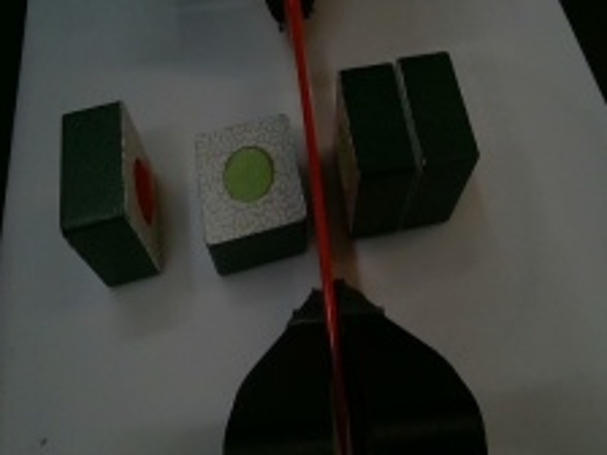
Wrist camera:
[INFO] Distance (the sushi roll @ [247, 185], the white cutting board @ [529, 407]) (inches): 4.3
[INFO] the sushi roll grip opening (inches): 1.3
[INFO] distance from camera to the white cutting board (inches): 5.5
